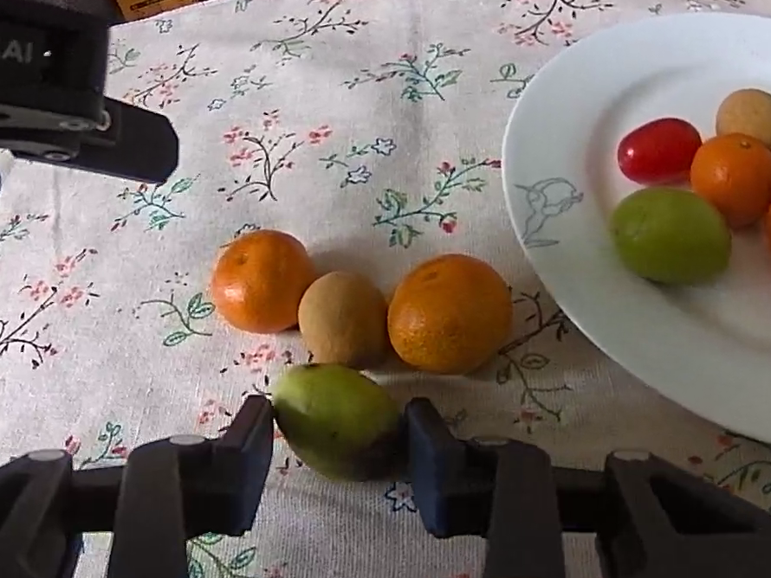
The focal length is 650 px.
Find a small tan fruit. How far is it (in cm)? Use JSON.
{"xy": [340, 309], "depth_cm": 17.8}
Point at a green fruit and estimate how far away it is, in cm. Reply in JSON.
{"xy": [668, 235], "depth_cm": 15.9}
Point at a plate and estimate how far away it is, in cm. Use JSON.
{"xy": [735, 349], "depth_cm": 15.0}
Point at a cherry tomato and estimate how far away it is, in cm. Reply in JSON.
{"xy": [653, 153], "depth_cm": 19.0}
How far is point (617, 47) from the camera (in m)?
0.239
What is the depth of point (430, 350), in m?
0.166
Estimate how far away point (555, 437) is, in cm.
15.8
